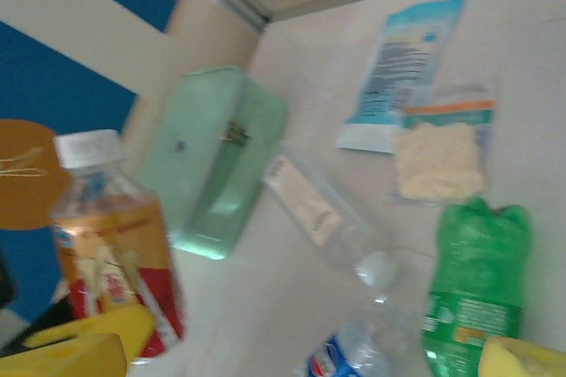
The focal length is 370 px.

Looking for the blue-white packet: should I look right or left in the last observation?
Right.

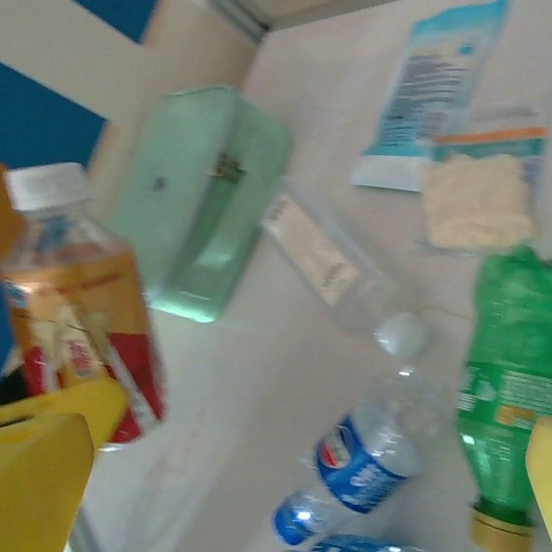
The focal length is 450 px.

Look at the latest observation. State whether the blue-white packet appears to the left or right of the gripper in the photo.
Right.

